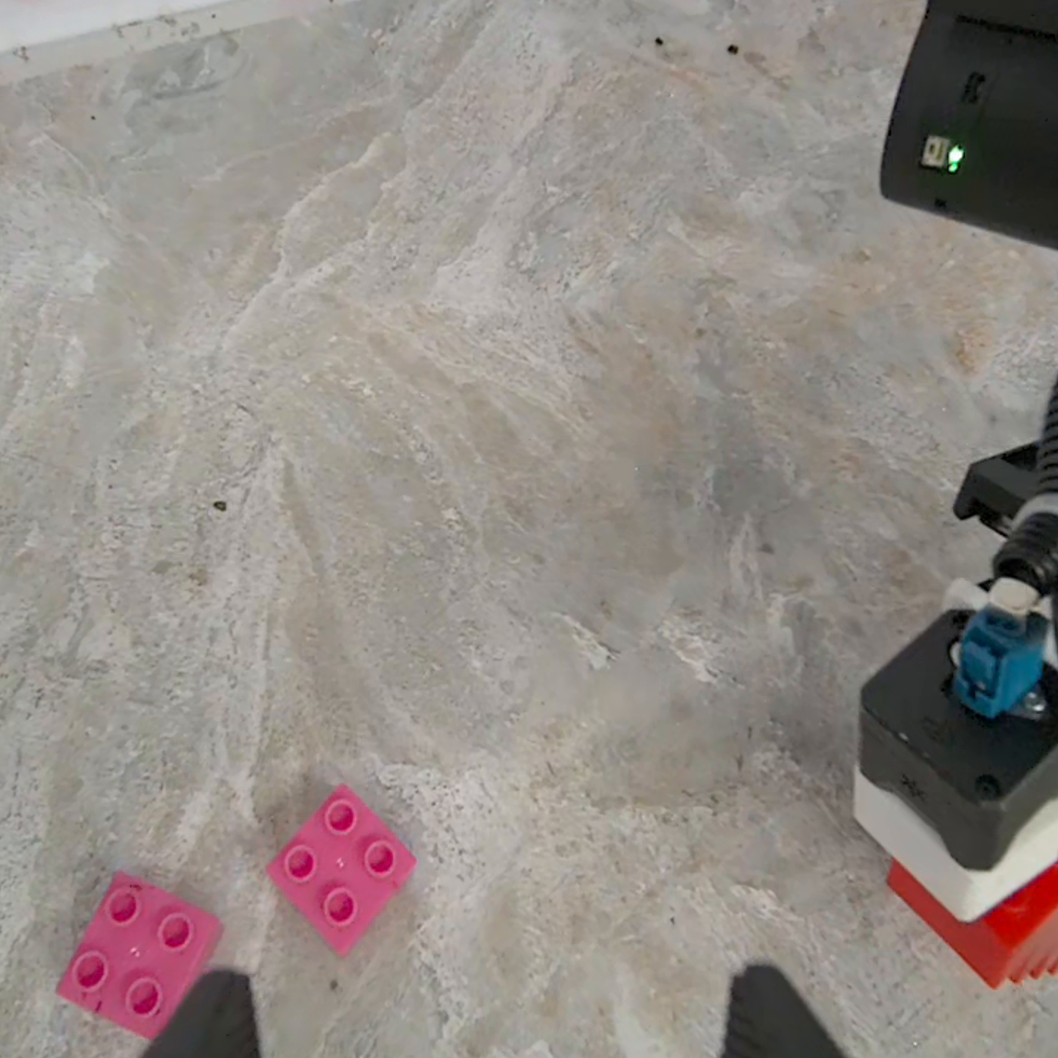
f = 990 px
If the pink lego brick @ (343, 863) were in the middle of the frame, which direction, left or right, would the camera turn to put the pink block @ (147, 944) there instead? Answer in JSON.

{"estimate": "left"}

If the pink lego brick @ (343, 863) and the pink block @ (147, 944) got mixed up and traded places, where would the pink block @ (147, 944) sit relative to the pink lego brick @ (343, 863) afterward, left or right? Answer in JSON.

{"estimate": "right"}

